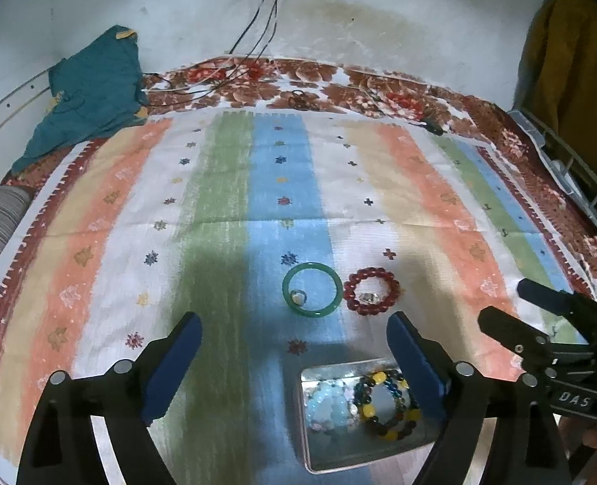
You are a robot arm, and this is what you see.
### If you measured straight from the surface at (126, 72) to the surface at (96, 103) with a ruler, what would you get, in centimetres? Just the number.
20.1

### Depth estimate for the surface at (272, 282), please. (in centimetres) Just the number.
31.6

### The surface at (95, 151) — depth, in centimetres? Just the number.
47.2

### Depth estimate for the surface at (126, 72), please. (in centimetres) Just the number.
60.5

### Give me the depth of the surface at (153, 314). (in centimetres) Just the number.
26.3

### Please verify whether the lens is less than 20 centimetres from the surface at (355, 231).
No

